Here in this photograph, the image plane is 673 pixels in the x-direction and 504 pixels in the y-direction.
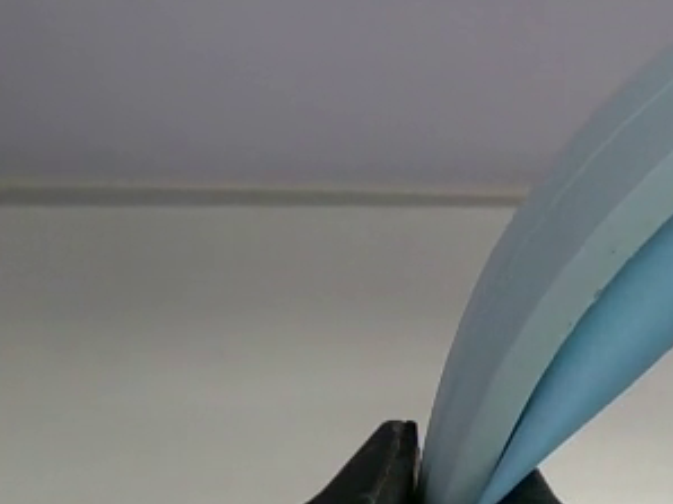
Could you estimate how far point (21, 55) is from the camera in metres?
0.614

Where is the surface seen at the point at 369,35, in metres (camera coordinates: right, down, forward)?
(0.023, -0.140, 0.597)

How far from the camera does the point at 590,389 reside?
0.105 meters

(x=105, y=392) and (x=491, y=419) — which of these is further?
(x=105, y=392)

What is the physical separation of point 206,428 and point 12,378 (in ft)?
0.450

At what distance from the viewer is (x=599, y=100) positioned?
647 mm

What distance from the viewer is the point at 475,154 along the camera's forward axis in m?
0.697

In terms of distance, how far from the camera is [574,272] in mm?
96

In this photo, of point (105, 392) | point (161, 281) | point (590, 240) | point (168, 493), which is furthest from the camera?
point (161, 281)

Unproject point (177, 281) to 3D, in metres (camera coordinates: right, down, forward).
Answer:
(-0.115, 0.023, 0.684)

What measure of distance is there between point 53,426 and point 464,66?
370 mm

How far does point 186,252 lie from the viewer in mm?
698

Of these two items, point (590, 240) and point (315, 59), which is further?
point (315, 59)

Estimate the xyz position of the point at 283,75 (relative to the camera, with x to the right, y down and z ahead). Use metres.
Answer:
(-0.034, -0.118, 0.629)

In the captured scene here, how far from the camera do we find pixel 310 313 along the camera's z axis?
66.9 cm

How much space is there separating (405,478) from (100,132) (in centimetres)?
59.4

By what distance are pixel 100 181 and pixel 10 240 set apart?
0.078 m

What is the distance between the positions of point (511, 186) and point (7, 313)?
392 millimetres

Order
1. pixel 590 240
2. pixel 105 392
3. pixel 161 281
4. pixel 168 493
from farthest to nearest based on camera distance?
pixel 161 281, pixel 105 392, pixel 168 493, pixel 590 240

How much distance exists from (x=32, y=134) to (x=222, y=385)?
22.4cm

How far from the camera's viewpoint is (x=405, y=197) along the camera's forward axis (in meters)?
0.728

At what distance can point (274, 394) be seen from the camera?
24.88 inches

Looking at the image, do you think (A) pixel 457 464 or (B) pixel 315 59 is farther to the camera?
(B) pixel 315 59
